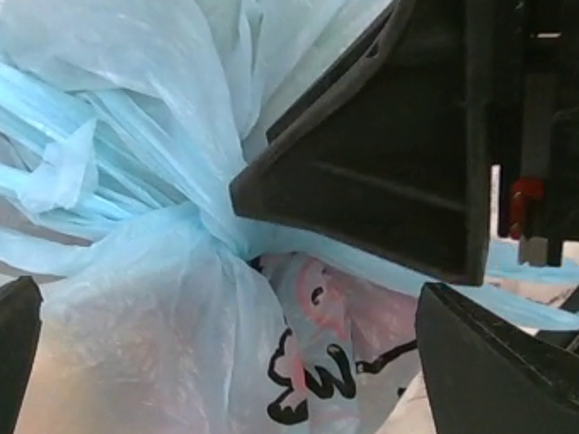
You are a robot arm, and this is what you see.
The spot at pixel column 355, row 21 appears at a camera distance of 27 cm.
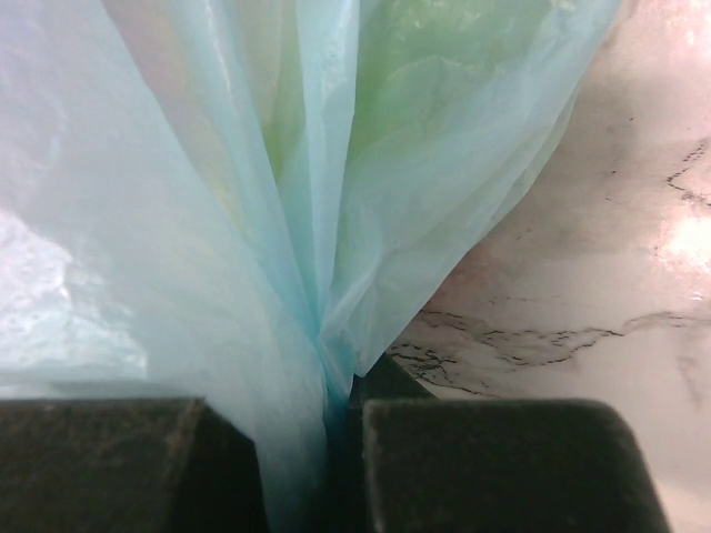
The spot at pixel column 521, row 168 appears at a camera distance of 11 cm.
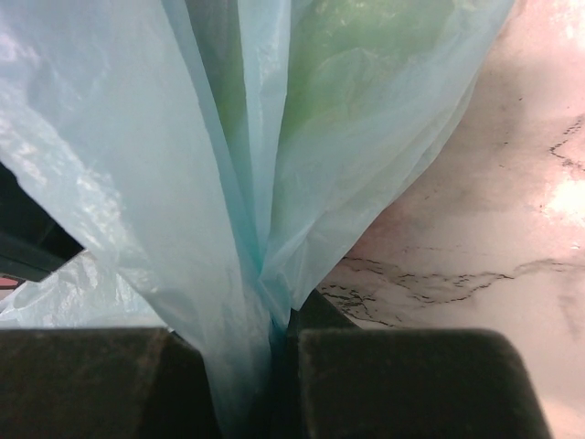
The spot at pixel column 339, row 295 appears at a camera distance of 15 cm.
